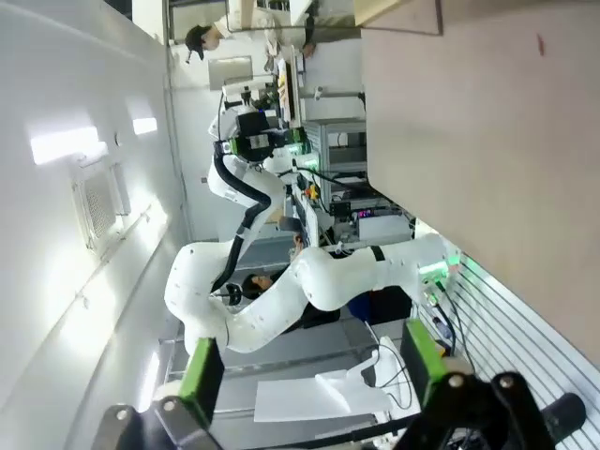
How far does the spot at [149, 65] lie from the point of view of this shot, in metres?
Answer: 4.087
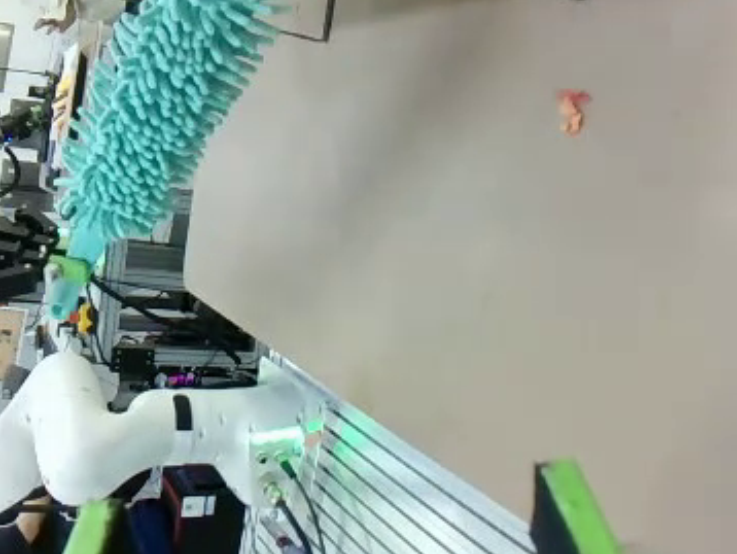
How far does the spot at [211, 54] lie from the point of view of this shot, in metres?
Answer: 0.507
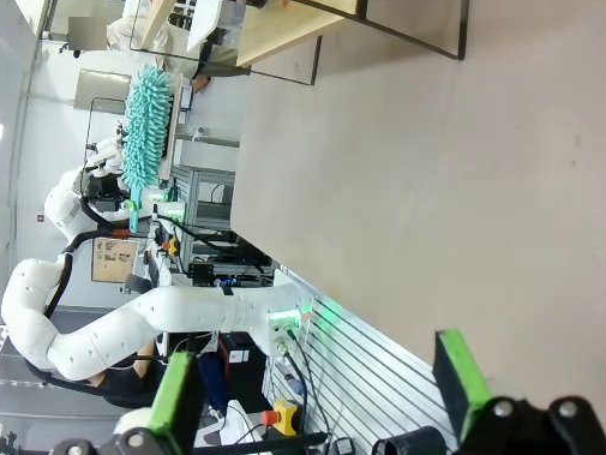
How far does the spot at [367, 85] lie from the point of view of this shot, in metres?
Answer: 0.663
